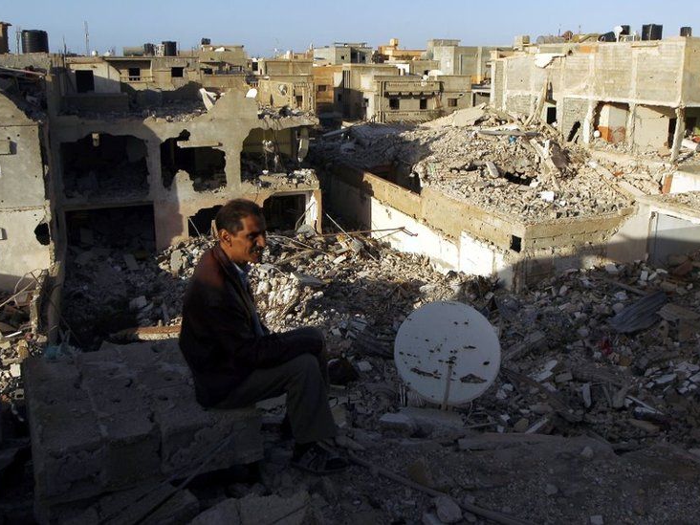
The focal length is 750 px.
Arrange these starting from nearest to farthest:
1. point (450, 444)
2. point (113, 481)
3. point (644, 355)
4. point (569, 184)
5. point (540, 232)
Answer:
point (113, 481)
point (450, 444)
point (644, 355)
point (540, 232)
point (569, 184)

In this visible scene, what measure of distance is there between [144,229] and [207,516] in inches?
801

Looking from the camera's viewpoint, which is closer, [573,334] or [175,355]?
[175,355]

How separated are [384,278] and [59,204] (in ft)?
29.6

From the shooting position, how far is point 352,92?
133 ft

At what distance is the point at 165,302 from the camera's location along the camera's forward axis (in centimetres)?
1856

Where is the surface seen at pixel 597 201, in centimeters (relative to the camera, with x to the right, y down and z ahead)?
(642, -159, 1946)

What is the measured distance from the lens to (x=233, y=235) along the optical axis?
4.48 metres

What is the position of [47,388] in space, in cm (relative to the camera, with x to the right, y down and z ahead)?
(-192, 80, 482)

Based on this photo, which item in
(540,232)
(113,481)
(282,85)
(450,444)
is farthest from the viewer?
(282,85)

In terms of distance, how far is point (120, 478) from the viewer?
4.23 metres

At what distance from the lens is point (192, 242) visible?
22060mm

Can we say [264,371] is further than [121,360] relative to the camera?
No

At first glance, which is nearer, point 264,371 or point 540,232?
point 264,371

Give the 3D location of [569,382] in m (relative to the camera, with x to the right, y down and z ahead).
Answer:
(3.43, 1.88, 11.70)

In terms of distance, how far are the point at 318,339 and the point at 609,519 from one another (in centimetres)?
205

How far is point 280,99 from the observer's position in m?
30.4

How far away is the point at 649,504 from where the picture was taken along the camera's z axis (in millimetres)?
4598

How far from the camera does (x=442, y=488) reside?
463 centimetres

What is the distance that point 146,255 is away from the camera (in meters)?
21.7

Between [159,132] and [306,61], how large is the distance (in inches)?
881

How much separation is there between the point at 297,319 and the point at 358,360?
13.5 ft

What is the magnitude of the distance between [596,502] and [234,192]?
60.5 ft
